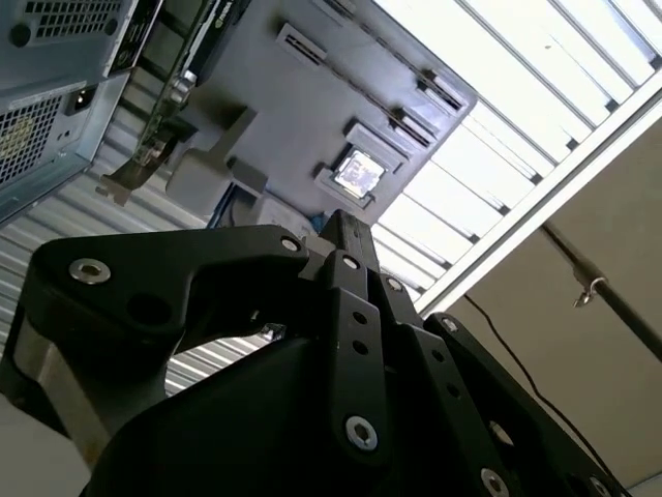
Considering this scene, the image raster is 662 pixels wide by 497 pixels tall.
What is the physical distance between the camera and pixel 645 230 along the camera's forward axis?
3.708 ft

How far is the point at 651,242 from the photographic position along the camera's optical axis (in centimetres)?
115.9

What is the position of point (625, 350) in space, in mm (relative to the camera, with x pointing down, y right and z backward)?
(398, 1146, -1571)

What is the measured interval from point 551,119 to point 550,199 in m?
0.076

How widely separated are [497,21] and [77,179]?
0.385m

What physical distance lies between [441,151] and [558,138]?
0.333 feet

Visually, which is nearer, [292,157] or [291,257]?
[291,257]

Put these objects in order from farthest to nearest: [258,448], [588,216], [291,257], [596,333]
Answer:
[596,333], [588,216], [291,257], [258,448]

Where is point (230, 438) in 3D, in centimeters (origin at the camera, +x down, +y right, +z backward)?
(2.8, -1.5, -6.0)

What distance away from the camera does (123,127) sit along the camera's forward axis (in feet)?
1.158

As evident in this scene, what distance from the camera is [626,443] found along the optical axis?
74.58 inches

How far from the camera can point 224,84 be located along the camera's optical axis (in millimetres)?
326

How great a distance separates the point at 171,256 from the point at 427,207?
1.090 feet

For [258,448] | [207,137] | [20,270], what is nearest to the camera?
[258,448]

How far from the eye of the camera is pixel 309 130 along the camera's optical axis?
345 mm

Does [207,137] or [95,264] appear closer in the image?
[95,264]

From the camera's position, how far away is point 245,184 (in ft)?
1.089

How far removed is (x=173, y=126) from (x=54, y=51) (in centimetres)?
12.4

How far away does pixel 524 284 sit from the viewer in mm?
1404

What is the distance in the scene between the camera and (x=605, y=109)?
0.340 meters

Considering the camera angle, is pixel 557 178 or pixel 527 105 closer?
pixel 527 105

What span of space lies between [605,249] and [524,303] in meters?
0.361

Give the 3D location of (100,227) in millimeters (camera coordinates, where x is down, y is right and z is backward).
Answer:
(-20, -228, -405)
